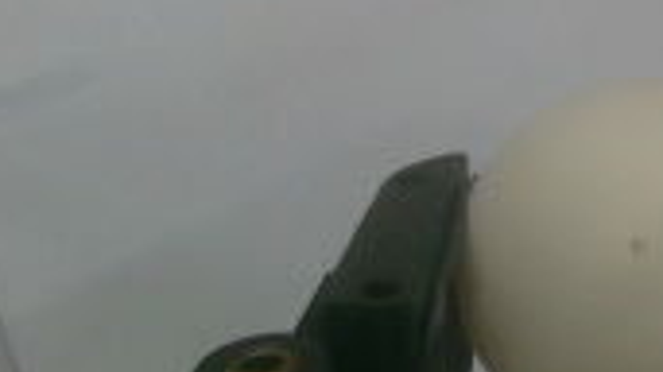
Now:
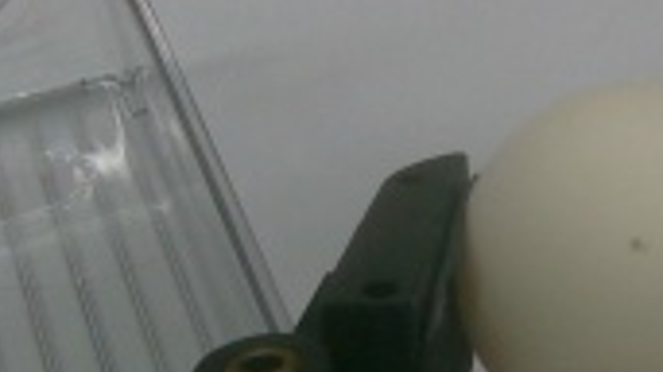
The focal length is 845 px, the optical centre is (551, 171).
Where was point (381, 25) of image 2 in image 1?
[212, 36]
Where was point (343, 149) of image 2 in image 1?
[159, 183]
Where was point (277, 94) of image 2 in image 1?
[83, 124]
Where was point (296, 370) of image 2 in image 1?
on the gripper
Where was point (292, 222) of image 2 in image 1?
[93, 274]
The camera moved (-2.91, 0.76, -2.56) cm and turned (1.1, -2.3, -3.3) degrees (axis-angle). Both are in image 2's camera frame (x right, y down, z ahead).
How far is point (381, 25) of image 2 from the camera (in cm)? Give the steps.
In image 1: (212, 36)
Lens distortion: small
With the camera's turn undone = (212, 36) rotated by (-1.1, 2.3, 3.3) degrees = (259, 37)
Shift in x = 259 - 381 = -122 px
Pixels from centre = 259 - 551 = -292 px
Depth = (focal length · move right - pixels from centre · move ahead) / shift = (845 · (-2.91) - (-292) · (-2.56)) / (-122) = (-2458.95 - 747.52) / (-122) = -3206.47 / (-122) = 26.3 cm
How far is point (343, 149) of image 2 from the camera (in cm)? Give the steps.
In image 1: (159, 183)
Lens distortion: small
With the camera's turn undone = (159, 183) rotated by (-1.1, 2.3, 3.3) degrees = (199, 178)
Shift in x = 199 - 343 = -144 px
Pixels from centre = 199 - 551 = -352 px
Depth = (focal length · move right - pixels from centre · move ahead) / shift = (845 · (-2.91) - (-352) · (-2.56)) / (-144) = (-2458.95 - 901.12) / (-144) = -3360.07 / (-144) = 23.3 cm
